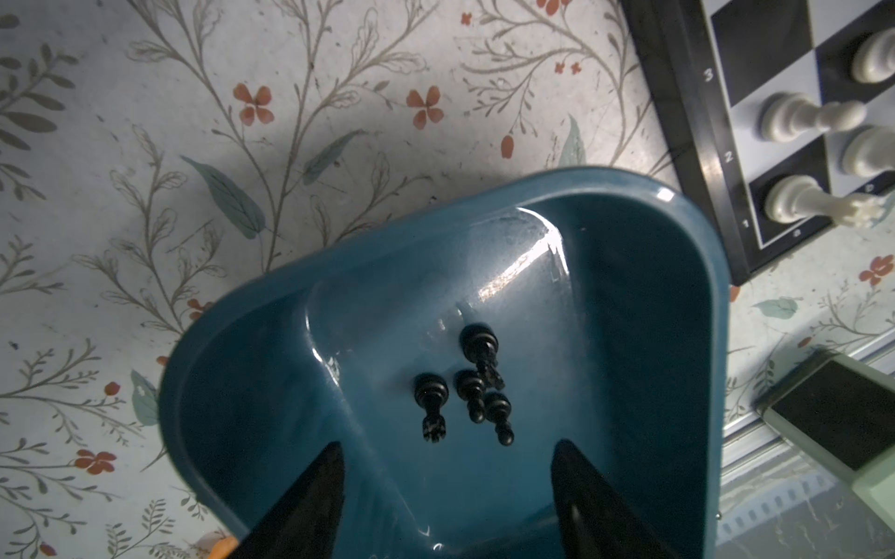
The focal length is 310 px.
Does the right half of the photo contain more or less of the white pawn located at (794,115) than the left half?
more

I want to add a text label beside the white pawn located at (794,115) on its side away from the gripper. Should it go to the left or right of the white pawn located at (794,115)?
right

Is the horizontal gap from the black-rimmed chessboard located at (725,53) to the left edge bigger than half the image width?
yes

